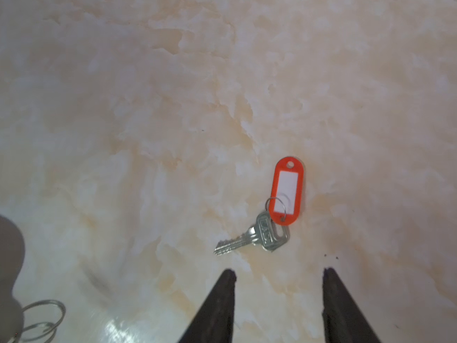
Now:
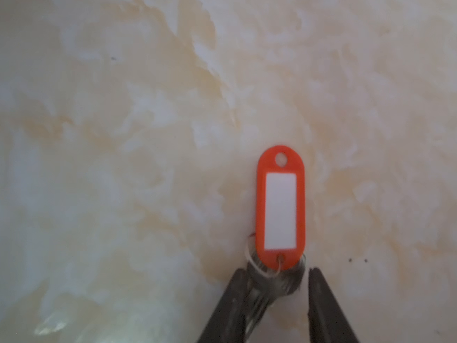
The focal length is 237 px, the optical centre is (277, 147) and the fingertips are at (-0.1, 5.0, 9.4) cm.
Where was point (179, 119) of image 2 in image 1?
[229, 160]
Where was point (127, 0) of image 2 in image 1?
[212, 102]
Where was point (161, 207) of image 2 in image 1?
[215, 206]
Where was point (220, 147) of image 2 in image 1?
[248, 176]
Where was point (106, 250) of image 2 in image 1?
[187, 225]
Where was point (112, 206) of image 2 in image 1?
[192, 203]
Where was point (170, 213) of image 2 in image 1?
[219, 210]
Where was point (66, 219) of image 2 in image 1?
[172, 208]
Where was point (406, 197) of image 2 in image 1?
[371, 217]
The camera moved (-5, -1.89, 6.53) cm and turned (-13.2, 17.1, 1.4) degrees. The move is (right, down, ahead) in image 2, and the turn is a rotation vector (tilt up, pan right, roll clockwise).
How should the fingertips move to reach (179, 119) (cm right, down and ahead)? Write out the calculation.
Match in image 1: (229, 160)
Lens distortion: small
With the camera's turn undone = (229, 160) rotated by (13.2, -17.1, -1.4) degrees = (146, 105)
Disparity in x = 146 - 179 = -33 px
Pixels from centre = 146 - 277 = -131 px
Depth = (focal length × move right - pixels from centre × move ahead) / disparity = (237 × (-5) - (-131) × 6.53) / (-33) = (-1185 - (-855.43)) / (-33) = -329.57 / (-33) = 10.0 cm
Right of the camera = (x - centre x) × depth / focal length = (179 - 277) × 10.0 / 237 = -4.1 cm
Down from the camera = (y - centre y) × depth / focal length = (119 - 147) × 10.0 / 237 = -1.2 cm
Offset = (right, down, depth) - fingertips = (-4.1, -1.2, 10.0) - (-0.1, 5.0, 9.4) = (-4.0, -6.2, 0.6) cm
Would the fingertips close on that exact spot? no
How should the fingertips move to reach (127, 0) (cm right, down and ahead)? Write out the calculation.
Match in image 1: (212, 102)
Lens distortion: small
With the camera's turn undone = (212, 102) rotated by (13.2, -17.1, -1.4) degrees = (114, 32)
Disparity in y = 32 - 0 = 32 px
Pixels from centre = 32 - 147 = -115 px
Depth = (focal length × move down - pixels from centre × move ahead) / disparity = (237 × (-1.89) - (-115) × 6.53) / 32 = (-447.93 - (-750.95)) / 32 = 303.02 / 32 = 9.5 cm
Right of the camera ≈ -6.0 cm
Down from the camera ≈ -5.5 cm
Offset = (right, down, depth) - fingertips = (-6.0, -5.5, 9.5) - (-0.1, 5.0, 9.4) = (-5.9, -10.5, 0.1) cm
Would the fingertips close on that exact spot? no
